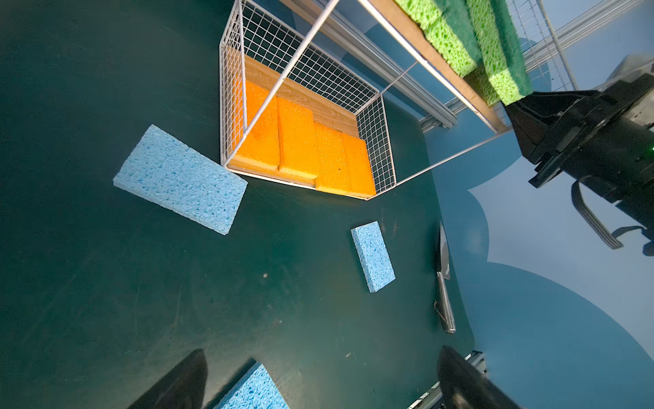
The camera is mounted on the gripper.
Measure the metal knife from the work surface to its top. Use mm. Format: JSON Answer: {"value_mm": 29}
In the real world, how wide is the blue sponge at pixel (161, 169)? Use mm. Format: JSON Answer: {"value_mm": 71}
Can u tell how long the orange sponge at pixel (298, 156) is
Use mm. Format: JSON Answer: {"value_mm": 115}
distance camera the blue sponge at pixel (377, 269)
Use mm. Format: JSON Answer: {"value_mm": 440}
